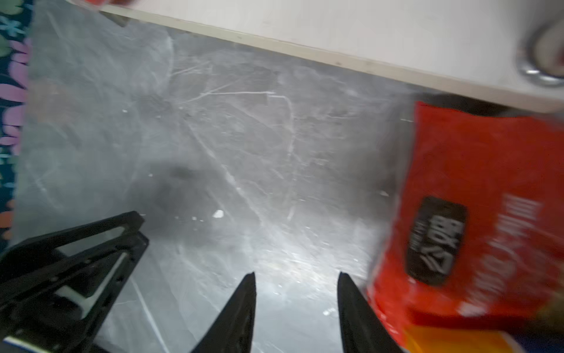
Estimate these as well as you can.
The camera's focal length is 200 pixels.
Checking the spot at pixel (406, 213) against the spot at pixel (243, 80), the farther from the camera turns out to be the spot at pixel (243, 80).
Ranking the spot at pixel (244, 294) and the spot at pixel (439, 336) by depth, the farther comes out as the spot at pixel (439, 336).
Relative to the camera, the spot at pixel (68, 54) sits at a depth of 339 millimeters.
Relative to the camera, the spot at pixel (316, 185) sits at a depth of 192 millimeters.
The picture puts the spot at pixel (245, 25) at a depth of 149 millimeters.
The distance separating the spot at pixel (406, 213) and the spot at pixel (243, 80) is roughly 203 millimeters.
In the real scene, the spot at pixel (316, 185) and the spot at pixel (244, 294) are separated by 126 millimeters, point to point.
The distance of the spot at pixel (439, 336) from the spot at pixel (245, 25) is about 233 millimeters.
